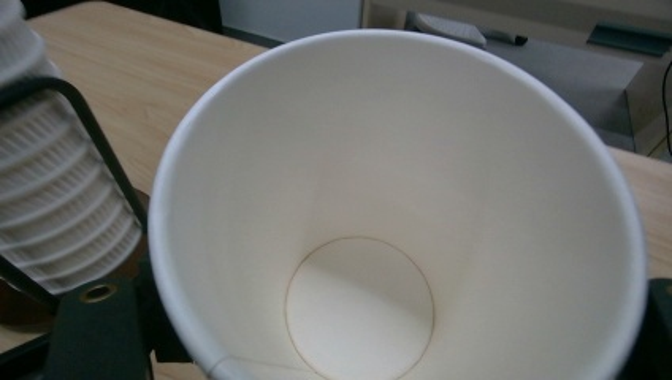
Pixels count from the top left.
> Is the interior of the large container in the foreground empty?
Yes, it is empty.
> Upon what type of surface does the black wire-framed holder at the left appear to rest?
A wooden tabletop
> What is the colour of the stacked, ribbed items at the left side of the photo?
White
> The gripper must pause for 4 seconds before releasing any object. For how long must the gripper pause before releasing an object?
4 seconds
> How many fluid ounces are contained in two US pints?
Two US pints contain 32 US fluid ounces.
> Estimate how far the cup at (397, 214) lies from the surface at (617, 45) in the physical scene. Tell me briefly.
Around 1347 mm, point to point.
